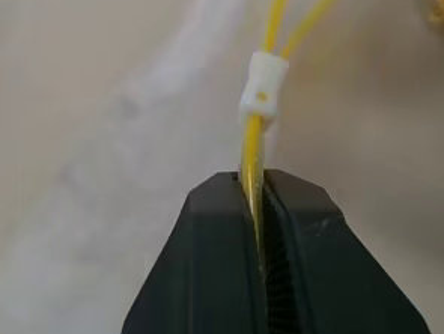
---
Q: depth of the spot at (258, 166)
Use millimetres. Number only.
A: 97
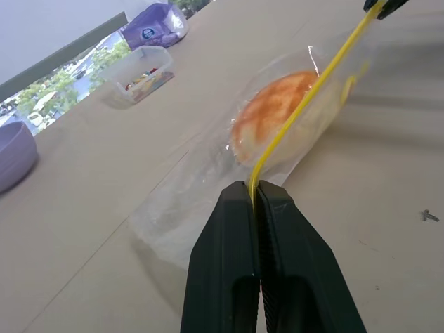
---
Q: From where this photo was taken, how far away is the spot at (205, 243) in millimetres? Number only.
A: 69
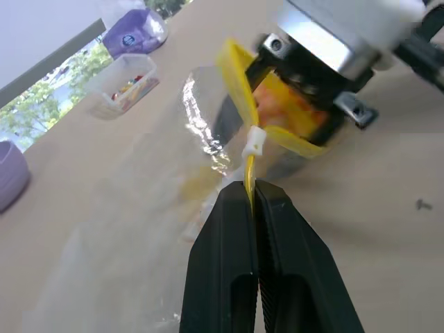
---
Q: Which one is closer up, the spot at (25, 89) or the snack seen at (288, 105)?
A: snack seen at (288, 105)
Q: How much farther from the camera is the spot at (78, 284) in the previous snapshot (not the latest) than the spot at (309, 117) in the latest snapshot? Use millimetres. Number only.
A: 48
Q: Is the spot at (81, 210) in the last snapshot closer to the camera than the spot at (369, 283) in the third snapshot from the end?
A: no
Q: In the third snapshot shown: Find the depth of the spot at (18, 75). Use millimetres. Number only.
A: 687
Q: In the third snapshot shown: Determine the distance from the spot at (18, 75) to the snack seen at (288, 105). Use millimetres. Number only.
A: 780
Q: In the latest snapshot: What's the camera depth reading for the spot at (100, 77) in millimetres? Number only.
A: 521
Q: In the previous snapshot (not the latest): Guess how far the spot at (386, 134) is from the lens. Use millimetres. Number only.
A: 202
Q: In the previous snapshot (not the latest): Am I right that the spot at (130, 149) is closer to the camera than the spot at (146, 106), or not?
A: yes
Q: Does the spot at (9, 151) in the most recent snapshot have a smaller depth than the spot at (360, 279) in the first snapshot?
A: no
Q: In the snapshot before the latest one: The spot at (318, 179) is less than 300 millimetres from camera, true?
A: yes
